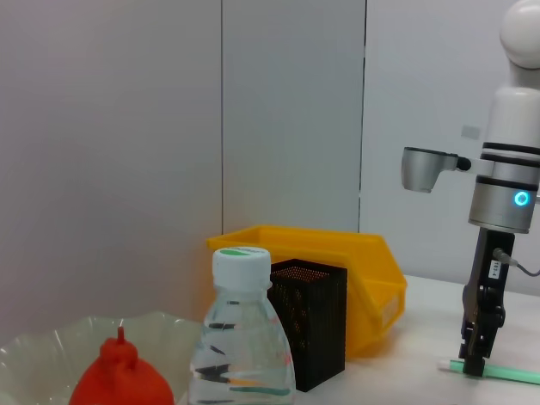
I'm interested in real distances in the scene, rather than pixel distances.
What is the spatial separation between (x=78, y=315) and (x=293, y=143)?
1.408 feet

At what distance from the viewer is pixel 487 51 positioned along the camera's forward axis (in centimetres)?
88.7

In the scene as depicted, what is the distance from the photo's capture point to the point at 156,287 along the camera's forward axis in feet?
2.038

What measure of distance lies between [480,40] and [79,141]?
27.02 inches

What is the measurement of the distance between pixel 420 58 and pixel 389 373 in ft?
1.979

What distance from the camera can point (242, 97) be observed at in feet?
2.366

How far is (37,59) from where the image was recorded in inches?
19.06

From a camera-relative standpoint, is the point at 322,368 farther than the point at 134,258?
No

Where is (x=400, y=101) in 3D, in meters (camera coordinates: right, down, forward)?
(0.239, -0.185, 0.972)

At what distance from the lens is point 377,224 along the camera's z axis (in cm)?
101.7

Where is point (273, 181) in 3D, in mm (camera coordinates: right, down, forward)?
(6, -33, 797)

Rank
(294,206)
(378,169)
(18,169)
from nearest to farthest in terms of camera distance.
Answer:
(18,169) → (294,206) → (378,169)

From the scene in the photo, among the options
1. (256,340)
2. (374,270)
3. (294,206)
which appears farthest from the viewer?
(294,206)

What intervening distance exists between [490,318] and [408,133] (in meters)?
0.505

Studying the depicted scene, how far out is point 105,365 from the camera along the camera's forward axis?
0.423m

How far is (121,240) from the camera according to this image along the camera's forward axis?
0.576 metres

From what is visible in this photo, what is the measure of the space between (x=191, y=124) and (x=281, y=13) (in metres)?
0.255

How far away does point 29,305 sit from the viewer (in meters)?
0.498

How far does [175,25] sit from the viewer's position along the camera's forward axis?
0.615m

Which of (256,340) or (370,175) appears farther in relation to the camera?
(370,175)

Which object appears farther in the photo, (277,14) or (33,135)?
(277,14)

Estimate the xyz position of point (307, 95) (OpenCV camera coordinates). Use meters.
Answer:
(0.061, -0.175, 0.854)

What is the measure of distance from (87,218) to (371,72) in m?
0.648
